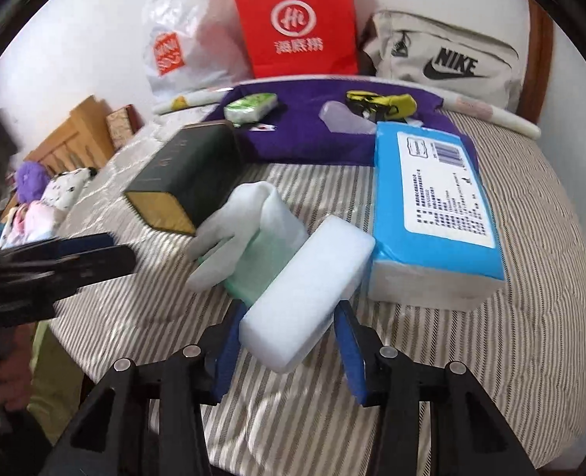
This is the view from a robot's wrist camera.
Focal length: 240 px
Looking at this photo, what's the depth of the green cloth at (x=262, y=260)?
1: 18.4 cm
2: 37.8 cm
1: 18.4 cm
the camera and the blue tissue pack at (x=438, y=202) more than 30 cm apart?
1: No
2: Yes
1: No
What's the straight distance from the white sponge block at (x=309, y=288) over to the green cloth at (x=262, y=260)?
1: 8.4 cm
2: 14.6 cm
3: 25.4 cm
1: 8.4 cm
